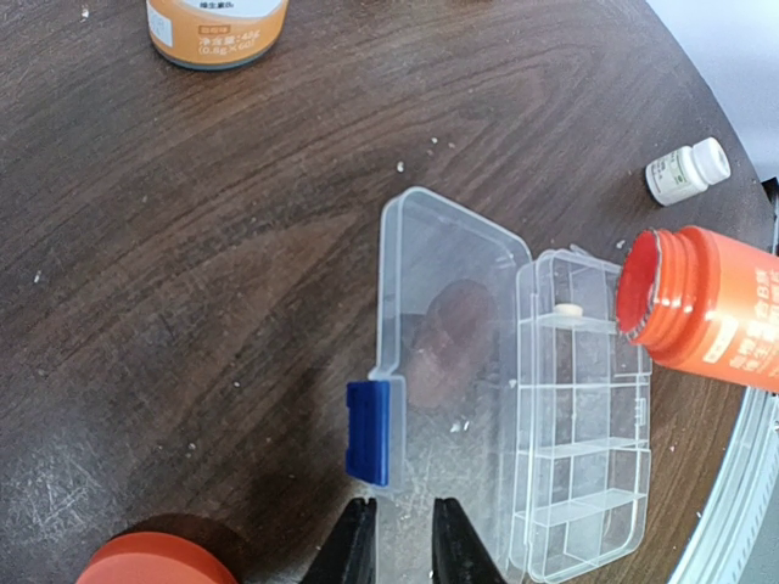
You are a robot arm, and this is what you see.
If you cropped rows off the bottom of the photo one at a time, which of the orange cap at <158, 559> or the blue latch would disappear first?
the orange cap
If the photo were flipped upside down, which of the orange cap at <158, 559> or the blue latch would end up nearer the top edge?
the orange cap
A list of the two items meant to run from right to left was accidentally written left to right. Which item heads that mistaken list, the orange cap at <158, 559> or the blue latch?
the orange cap
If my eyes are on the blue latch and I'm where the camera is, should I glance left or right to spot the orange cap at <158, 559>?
left
